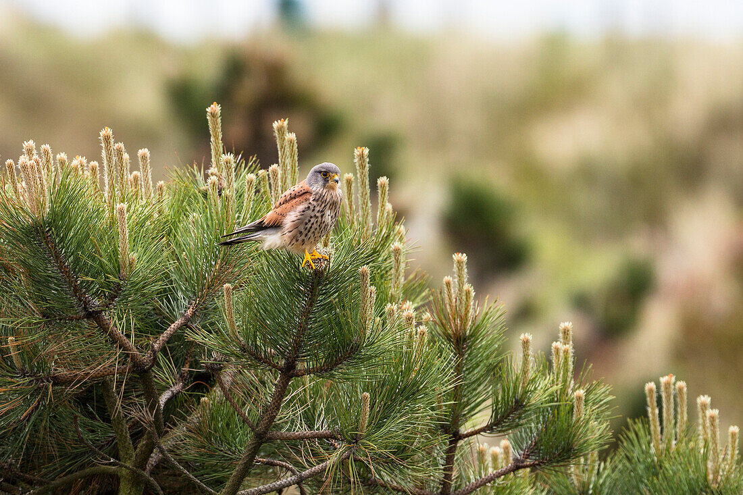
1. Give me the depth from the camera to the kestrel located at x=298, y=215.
91.9 in.
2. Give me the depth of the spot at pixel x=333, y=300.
86.2 in.
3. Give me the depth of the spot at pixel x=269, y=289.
86.4 in.
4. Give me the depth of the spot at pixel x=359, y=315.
86.2 in.
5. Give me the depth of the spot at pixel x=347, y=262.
86.4 in.
